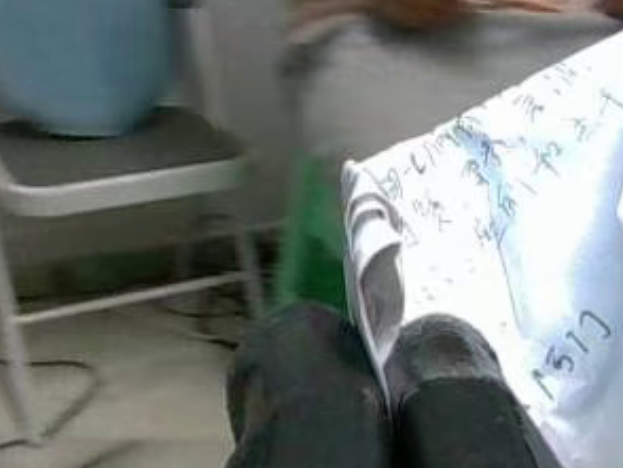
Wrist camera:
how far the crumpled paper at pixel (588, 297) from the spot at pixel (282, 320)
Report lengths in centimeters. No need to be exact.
Somewhere around 4 centimeters.
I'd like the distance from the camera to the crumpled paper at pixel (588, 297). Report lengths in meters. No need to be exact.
Roughly 0.12 meters.
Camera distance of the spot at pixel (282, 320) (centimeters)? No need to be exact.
The spot at pixel (282, 320) sits about 10 centimeters away.
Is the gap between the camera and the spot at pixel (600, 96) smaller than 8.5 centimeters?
No.
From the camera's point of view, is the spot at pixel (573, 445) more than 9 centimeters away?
Yes.
